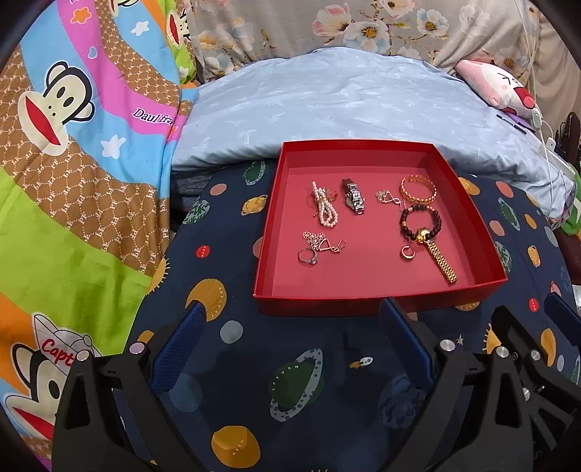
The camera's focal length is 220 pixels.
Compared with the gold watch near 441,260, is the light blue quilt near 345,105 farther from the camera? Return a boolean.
True

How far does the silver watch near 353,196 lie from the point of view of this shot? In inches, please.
Somewhere near 10.7 inches.

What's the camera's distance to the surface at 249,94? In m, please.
About 0.528 metres.

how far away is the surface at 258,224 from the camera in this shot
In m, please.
I'd say 0.284 metres.

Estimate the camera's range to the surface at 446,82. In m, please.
Looks like 0.609 metres.

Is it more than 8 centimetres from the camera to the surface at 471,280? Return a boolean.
True

